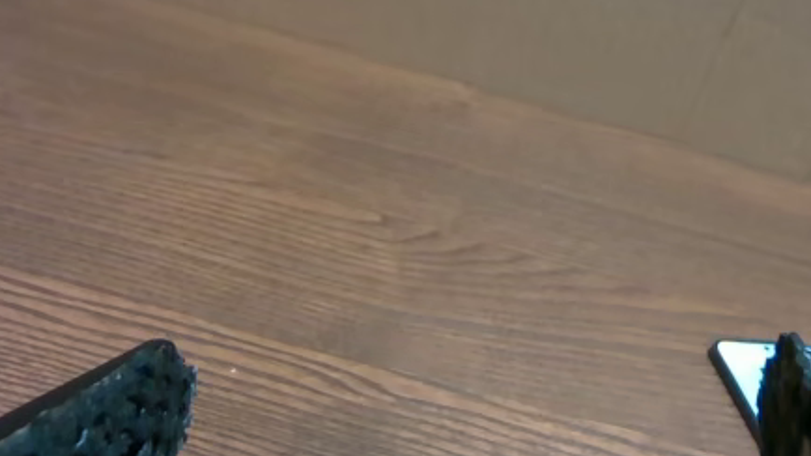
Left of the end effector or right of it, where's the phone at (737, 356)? Right
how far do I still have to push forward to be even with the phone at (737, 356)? 20.3 cm
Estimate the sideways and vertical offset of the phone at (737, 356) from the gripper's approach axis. Right: 15.2 cm / down: 19.2 cm
